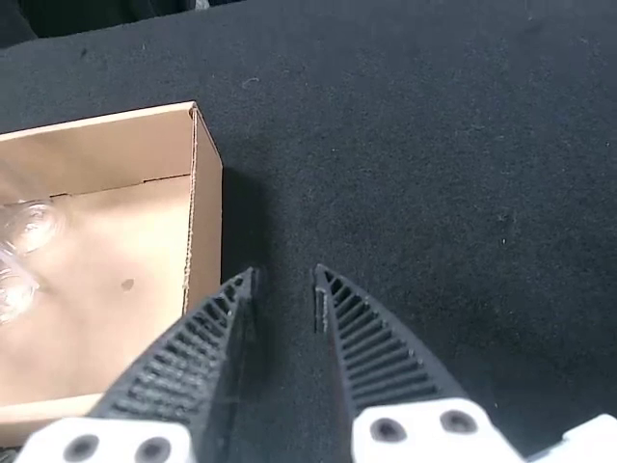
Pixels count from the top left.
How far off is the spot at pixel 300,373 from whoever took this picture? 226 millimeters
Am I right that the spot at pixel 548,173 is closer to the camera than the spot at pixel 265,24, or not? yes
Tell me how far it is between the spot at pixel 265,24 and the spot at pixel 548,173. 261 millimeters
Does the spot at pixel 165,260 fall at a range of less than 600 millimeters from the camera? yes
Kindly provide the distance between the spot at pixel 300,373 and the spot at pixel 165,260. 107 millimeters
